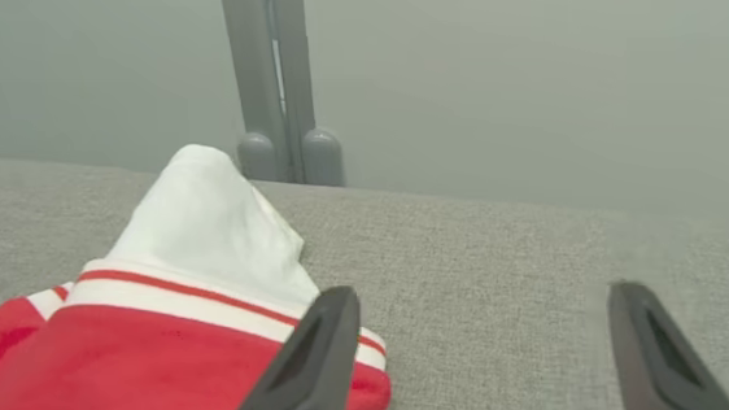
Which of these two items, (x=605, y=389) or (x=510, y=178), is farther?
(x=510, y=178)

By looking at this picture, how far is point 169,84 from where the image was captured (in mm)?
681

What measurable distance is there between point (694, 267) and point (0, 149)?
2.406 feet

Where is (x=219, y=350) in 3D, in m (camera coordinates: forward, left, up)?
(0.197, 0.043, -0.044)

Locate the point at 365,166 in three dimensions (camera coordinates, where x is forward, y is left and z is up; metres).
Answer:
(0.700, -0.003, 0.039)

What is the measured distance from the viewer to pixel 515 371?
229 millimetres

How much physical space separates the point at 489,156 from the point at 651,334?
0.577 m

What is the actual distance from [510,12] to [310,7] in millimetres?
183

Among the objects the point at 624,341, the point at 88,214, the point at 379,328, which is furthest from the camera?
the point at 88,214

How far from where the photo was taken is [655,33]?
0.551 meters

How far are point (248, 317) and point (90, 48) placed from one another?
551 mm

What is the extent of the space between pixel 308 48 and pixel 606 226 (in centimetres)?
39.4

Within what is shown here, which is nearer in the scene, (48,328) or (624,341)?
(624,341)

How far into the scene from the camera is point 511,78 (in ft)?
1.986

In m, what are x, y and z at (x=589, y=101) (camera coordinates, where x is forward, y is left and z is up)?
(0.599, -0.216, 0.098)

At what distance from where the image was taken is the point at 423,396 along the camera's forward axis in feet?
0.723

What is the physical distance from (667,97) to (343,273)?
0.433 metres

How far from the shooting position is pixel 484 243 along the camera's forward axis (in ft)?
1.017

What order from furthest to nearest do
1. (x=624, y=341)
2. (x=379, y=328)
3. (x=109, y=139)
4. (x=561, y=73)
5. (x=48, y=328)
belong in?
(x=109, y=139) > (x=561, y=73) > (x=379, y=328) > (x=48, y=328) > (x=624, y=341)

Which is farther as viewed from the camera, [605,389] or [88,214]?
[88,214]

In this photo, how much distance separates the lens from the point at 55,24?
67.0cm

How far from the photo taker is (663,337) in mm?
87

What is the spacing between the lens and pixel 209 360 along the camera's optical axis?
19.4 centimetres
